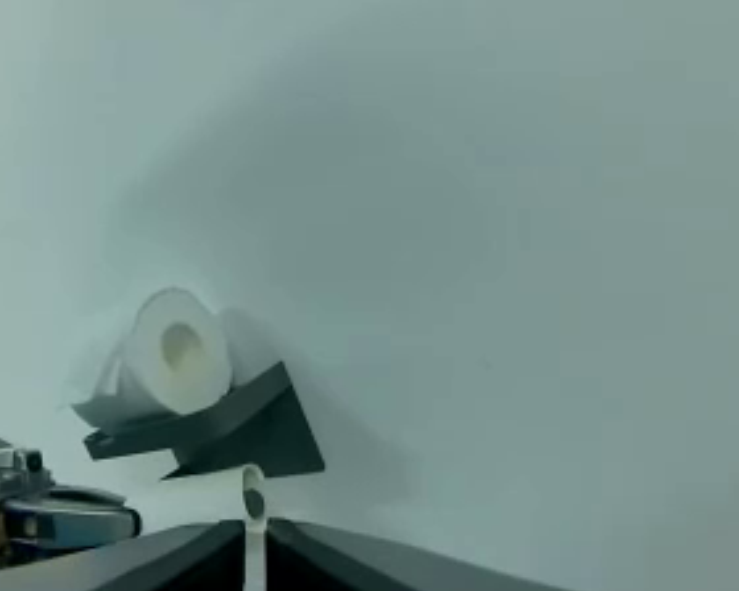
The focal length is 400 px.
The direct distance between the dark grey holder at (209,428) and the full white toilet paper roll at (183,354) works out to 0.07m.
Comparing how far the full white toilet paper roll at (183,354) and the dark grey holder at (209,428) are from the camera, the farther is the full white toilet paper roll.
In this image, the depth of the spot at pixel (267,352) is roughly 0.30m.
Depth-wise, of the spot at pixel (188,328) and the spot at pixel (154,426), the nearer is the spot at pixel (154,426).
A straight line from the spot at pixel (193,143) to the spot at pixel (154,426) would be 0.22m long.
